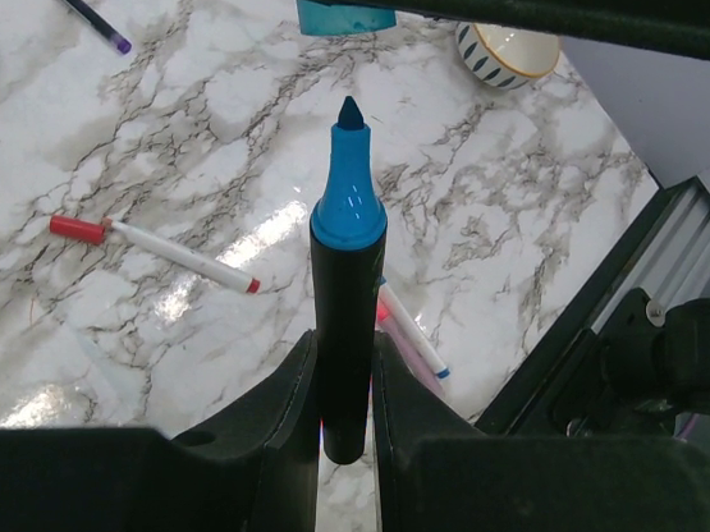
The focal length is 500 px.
Say the depth of point (192, 298). Answer in millimetres. -> 352
Depth comparison between point (571, 64) and point (79, 376): which is farther? -> point (571, 64)
From where the camera sits, does point (541, 473) lie nearer than point (514, 79)? Write 1 for yes and 0 for no. -> 1
Who is nearer to the camera, point (569, 238) or point (175, 423)? -> point (175, 423)
What distance separates point (79, 376) from point (192, 298), in millimetres? -> 84
